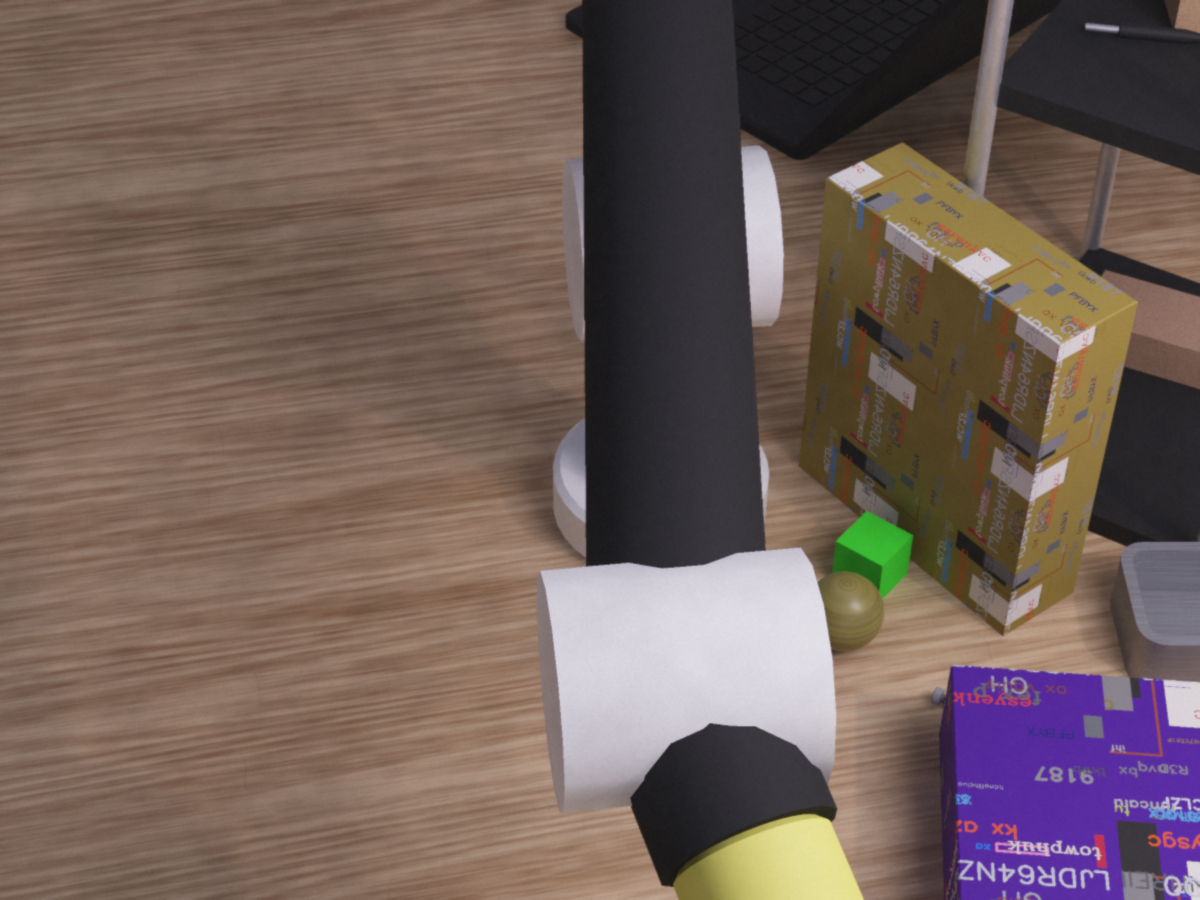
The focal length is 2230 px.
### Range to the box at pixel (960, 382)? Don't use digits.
one hundred fifteen centimetres

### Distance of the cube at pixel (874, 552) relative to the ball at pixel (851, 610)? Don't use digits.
five centimetres

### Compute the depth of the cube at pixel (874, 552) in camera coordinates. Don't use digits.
one hundred twenty-two centimetres

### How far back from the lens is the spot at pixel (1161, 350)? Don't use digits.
one hundred thirty-four centimetres

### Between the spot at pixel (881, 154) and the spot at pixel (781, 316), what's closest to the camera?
the spot at pixel (881, 154)

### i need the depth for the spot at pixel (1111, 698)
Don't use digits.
one hundred eleven centimetres

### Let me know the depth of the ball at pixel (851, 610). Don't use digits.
one hundred eighteen centimetres

